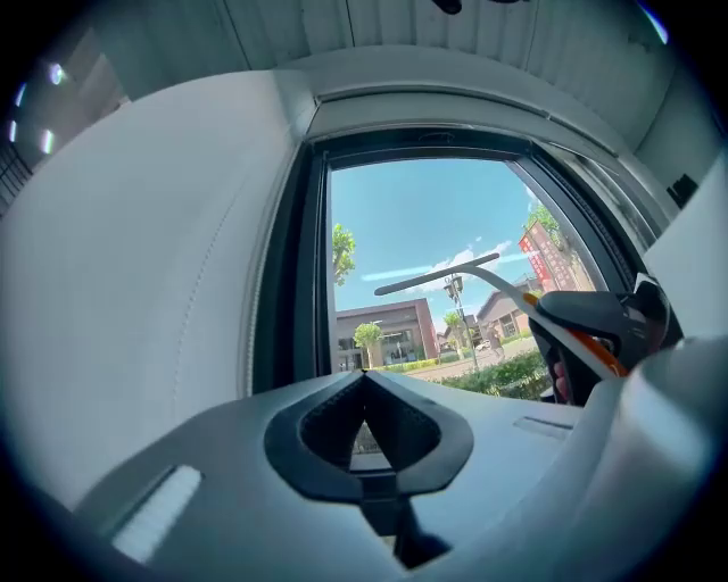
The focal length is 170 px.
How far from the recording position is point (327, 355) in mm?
208

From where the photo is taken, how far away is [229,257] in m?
0.152

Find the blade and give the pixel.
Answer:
(438,275)

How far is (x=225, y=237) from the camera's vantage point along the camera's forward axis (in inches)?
5.82

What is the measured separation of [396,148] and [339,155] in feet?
0.544

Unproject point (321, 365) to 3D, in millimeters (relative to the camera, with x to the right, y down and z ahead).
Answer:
(-52, 96, 196)

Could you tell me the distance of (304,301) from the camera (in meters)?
0.216

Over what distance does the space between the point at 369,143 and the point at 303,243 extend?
0.393 metres

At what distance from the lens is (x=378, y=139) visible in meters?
0.407

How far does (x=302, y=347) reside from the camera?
0.619 feet

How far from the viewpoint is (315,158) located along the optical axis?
1.328 ft

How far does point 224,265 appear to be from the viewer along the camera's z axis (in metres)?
0.145

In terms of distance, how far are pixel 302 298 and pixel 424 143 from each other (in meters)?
0.546

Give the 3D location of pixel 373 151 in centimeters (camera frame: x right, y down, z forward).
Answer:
(2.8, -39.1, 42.1)
